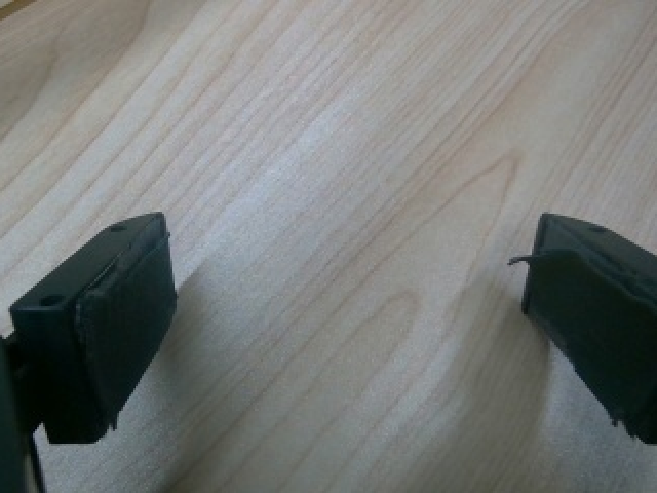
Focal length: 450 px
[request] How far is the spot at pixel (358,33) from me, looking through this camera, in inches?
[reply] 5.4 inches
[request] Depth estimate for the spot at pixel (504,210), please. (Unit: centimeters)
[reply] 11.3 centimeters
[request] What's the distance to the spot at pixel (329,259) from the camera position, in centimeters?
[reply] 10.6 centimeters
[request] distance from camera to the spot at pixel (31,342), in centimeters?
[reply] 6.0 centimeters
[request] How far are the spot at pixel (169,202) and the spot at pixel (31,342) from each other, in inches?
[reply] 2.2 inches
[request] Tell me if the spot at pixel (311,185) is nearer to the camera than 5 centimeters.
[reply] no
